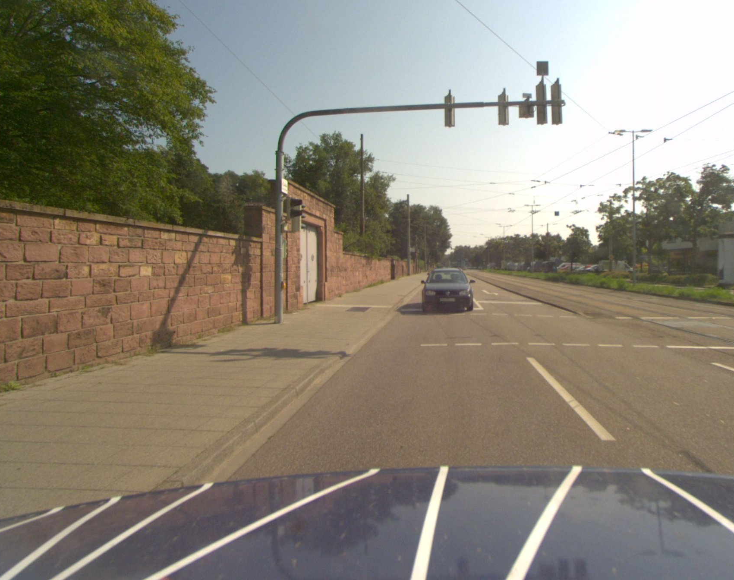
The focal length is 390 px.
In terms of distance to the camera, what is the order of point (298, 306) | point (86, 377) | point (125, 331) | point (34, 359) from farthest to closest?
point (298, 306) > point (125, 331) > point (86, 377) > point (34, 359)

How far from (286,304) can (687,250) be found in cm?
5087

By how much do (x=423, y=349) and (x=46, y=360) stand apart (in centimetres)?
538

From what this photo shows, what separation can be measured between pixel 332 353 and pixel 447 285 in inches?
277

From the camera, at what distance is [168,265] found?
763 cm

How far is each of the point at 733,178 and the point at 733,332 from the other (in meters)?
29.7

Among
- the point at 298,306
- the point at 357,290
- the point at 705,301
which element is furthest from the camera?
the point at 357,290

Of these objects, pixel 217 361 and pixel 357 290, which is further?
pixel 357 290

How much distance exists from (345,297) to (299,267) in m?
5.33

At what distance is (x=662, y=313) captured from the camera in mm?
12069

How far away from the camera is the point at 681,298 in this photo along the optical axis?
52.0ft

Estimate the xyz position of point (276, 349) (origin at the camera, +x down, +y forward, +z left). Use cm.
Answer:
(114, 825, 164)

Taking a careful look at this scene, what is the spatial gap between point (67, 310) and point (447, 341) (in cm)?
614

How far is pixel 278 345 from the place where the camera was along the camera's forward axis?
8.47m

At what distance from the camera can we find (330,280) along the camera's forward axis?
16.4m

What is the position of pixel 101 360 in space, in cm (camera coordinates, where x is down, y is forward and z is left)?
(95, 636, 355)

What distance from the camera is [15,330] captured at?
5.31 meters

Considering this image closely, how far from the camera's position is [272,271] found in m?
11.4

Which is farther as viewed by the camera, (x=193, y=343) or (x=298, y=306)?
(x=298, y=306)

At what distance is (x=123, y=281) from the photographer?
263 inches

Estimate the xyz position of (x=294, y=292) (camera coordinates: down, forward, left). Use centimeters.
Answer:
(6, 1289, 207)

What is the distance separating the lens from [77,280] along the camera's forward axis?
601 centimetres

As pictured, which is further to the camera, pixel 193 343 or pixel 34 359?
pixel 193 343
